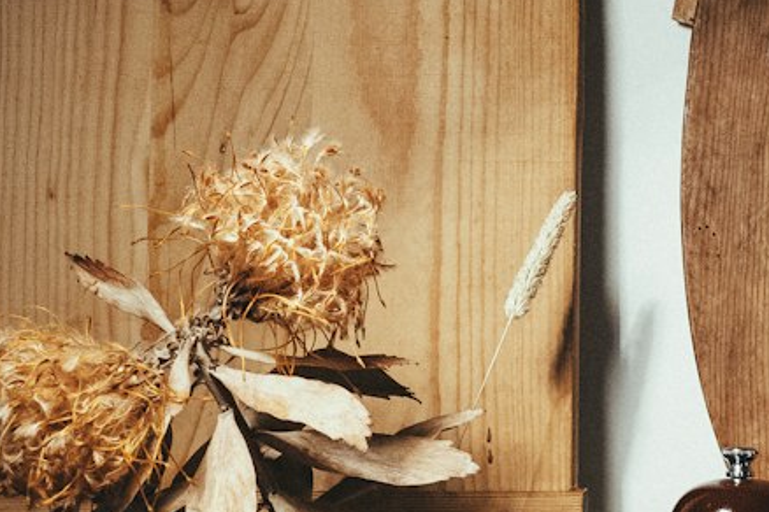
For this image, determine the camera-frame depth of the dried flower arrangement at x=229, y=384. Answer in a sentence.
From the viewpoint of this photo, the dried flower arrangement at x=229, y=384 is 137 cm away.
